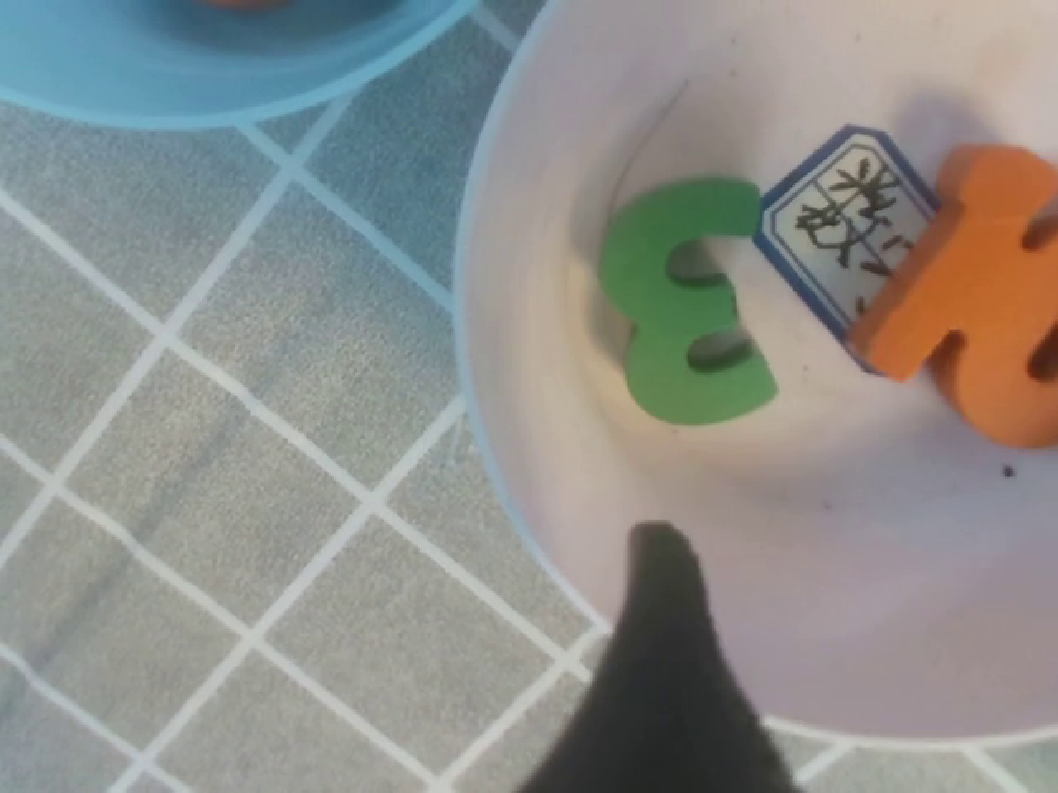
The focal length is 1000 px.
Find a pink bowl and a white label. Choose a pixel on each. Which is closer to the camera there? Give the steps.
Pink bowl: at (546, 498), depth ≈ 14.2 cm
White label: at (843, 217), depth ≈ 16.3 cm
Compare the depths: 14.2 < 16.3
Closer to the camera: pink bowl
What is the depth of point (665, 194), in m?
0.160
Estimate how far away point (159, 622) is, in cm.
20.2
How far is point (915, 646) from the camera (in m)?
0.150
